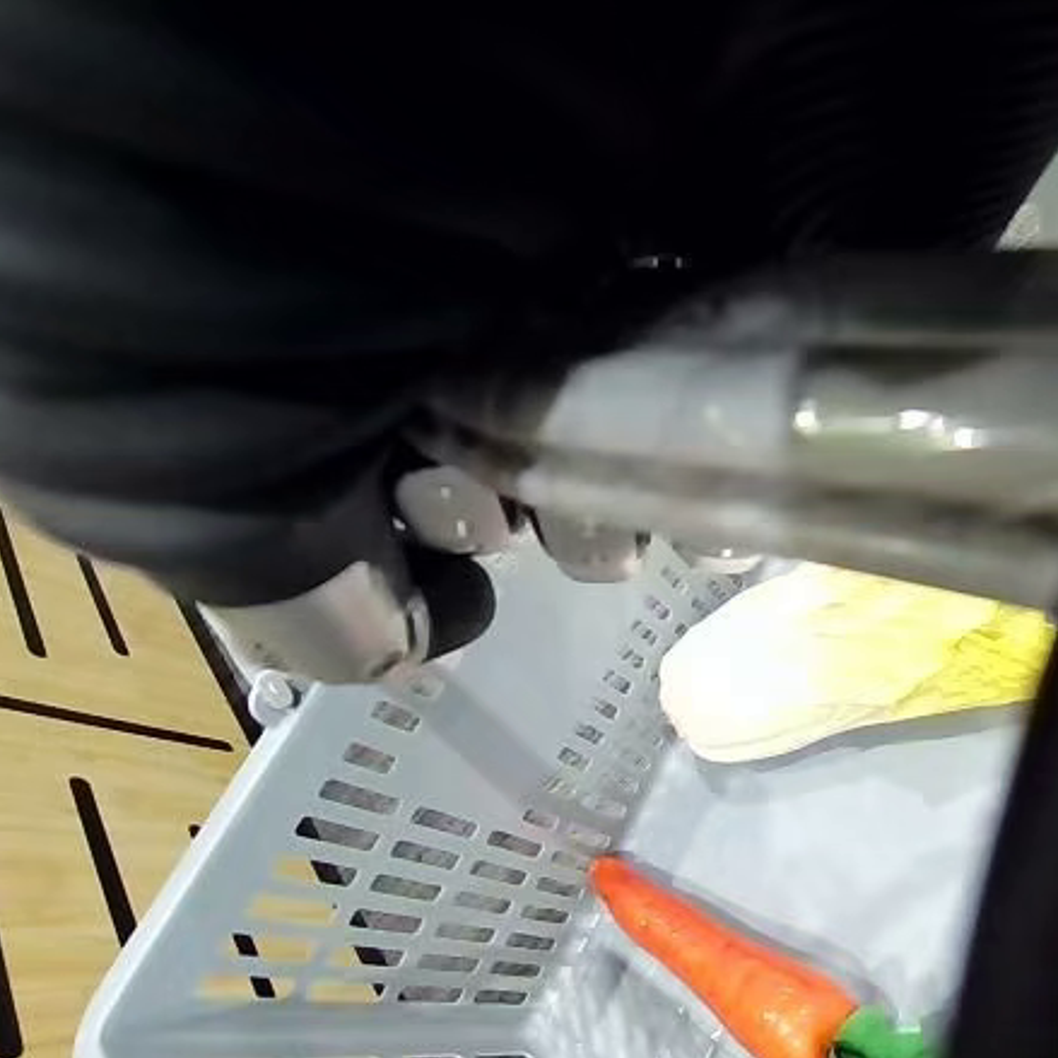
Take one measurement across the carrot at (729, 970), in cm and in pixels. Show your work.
Actual size ~ 12.4 cm
Edges: (591, 867), (830, 1046)
Size in the image = sqrt((830 - 591)**2 + (1046 - 867)**2) = 299 px
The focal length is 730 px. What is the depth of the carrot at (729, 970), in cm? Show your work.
Distance from the camera = focal length * actual size / size in the image = 730 * 12.4 / 299 = 30.3 cm
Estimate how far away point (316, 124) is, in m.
0.05
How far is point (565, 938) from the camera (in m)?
0.35
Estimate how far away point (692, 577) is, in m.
0.34
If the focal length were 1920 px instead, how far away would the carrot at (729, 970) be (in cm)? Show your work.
Distance from the camera = focal length * actual size / size in the image = 1920 * 12.4 / 299 = 79.6 cm
